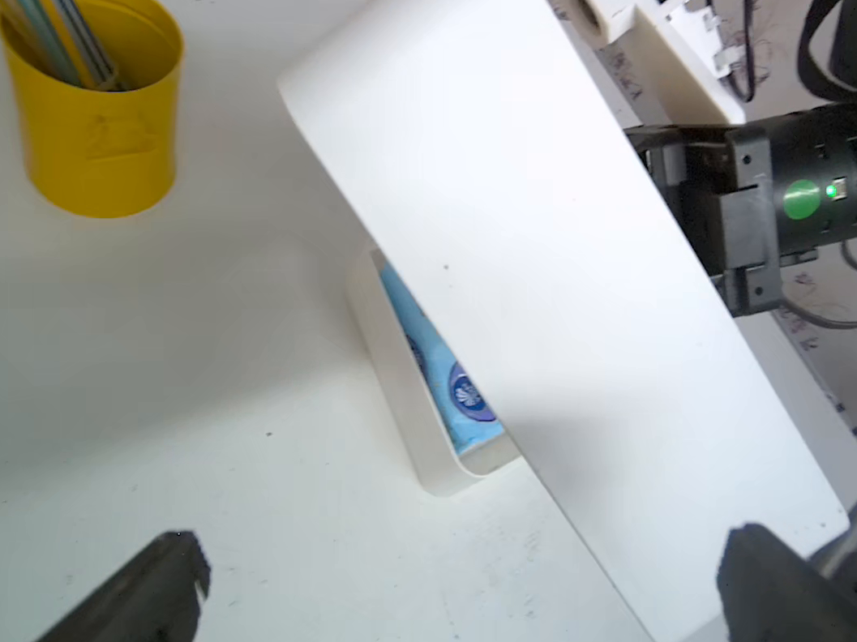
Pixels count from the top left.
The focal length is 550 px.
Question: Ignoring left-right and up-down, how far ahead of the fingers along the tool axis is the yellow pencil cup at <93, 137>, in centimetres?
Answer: 24.6 centimetres.

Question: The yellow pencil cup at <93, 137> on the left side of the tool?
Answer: Yes.

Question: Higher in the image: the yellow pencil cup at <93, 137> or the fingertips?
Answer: The yellow pencil cup at <93, 137>.

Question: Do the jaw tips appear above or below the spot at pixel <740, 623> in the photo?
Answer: Above.

